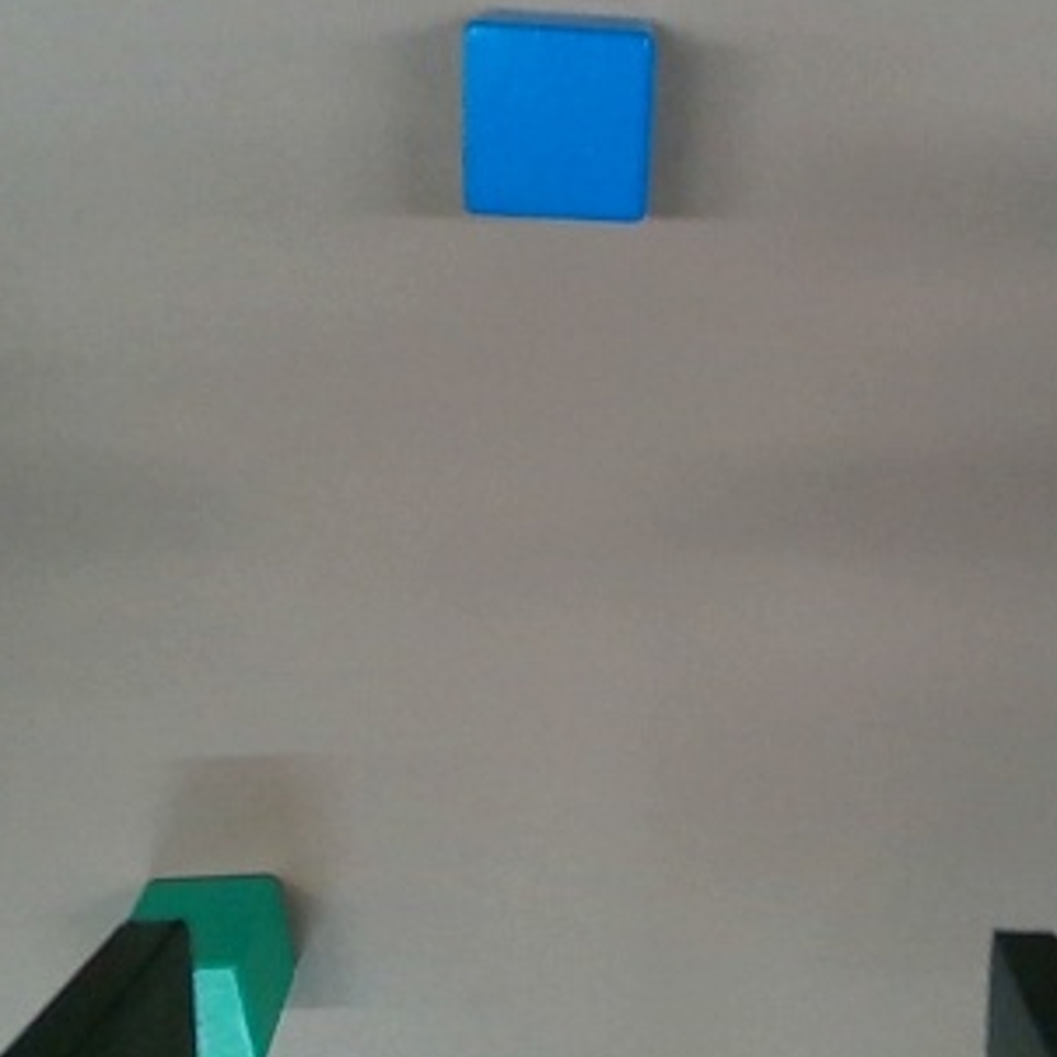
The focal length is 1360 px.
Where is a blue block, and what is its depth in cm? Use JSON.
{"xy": [558, 89], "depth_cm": 35.5}
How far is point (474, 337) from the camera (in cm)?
42.9
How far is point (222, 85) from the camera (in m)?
0.397
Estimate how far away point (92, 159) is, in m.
0.404
